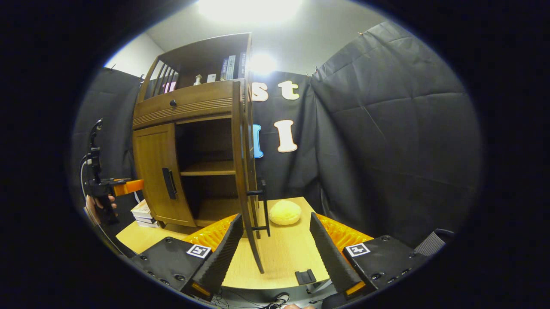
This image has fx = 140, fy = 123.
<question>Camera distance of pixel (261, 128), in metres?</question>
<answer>1.193 m</answer>
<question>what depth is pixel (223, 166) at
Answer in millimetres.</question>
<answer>555 mm</answer>
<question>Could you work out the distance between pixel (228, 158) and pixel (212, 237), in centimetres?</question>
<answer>78.2 cm</answer>
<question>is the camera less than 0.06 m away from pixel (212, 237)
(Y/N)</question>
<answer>N</answer>
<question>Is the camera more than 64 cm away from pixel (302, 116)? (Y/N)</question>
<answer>Y</answer>
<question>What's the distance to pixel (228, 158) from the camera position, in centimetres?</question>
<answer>83.1 cm</answer>
